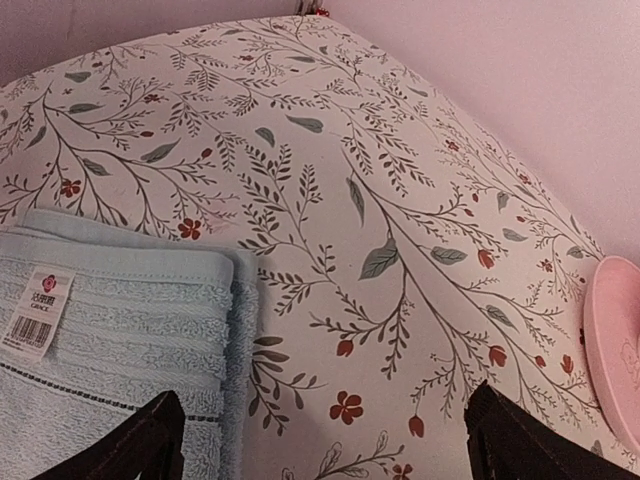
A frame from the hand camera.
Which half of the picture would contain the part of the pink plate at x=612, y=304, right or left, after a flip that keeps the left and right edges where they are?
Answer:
right
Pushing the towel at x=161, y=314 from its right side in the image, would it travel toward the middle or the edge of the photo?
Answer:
the edge
